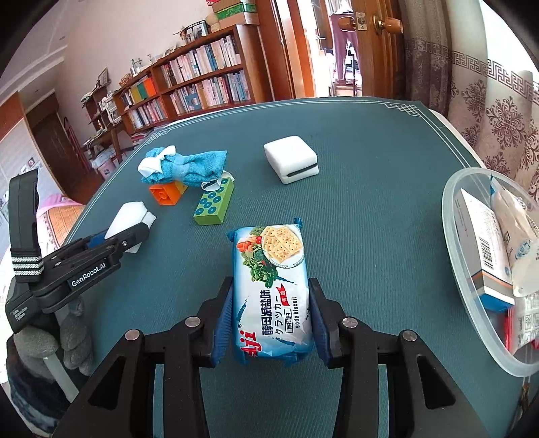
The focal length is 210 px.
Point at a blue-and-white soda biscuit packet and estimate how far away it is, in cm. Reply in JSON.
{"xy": [270, 309], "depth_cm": 9.8}
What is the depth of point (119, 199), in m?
0.313
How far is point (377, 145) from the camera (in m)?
0.248
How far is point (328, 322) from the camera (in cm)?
7.9
